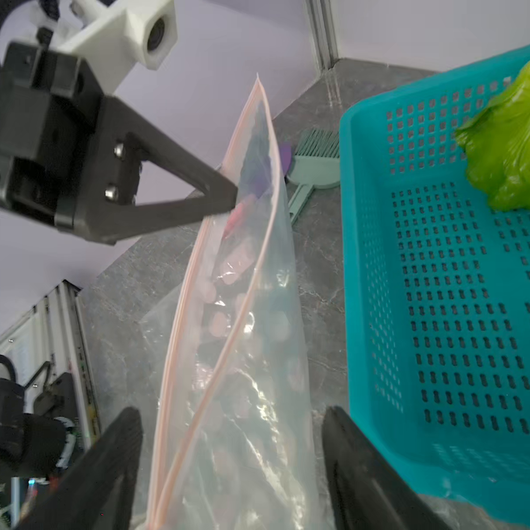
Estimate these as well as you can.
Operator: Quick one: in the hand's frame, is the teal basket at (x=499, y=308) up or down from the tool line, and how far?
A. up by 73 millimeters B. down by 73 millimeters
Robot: B
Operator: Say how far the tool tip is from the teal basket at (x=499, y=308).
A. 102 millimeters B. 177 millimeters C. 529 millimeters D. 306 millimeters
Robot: D
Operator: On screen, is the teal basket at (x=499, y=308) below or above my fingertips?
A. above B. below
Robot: A
